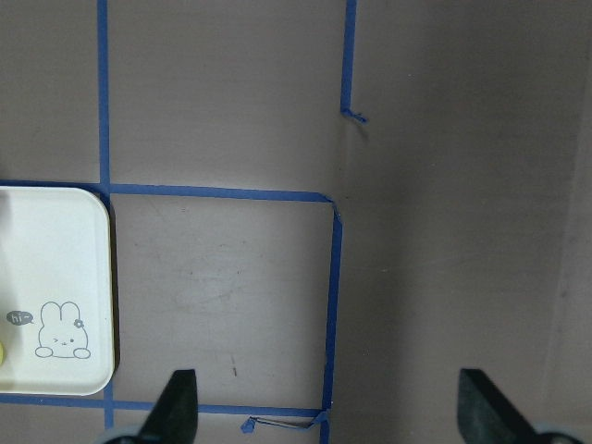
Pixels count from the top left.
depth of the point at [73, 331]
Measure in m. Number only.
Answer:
0.459
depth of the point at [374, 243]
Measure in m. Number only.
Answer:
0.447
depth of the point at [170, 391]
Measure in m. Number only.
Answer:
0.128
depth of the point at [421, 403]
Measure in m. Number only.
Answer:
0.474
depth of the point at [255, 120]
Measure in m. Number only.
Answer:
0.429
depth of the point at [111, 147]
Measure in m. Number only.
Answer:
0.432
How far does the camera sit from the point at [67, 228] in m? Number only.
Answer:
0.443
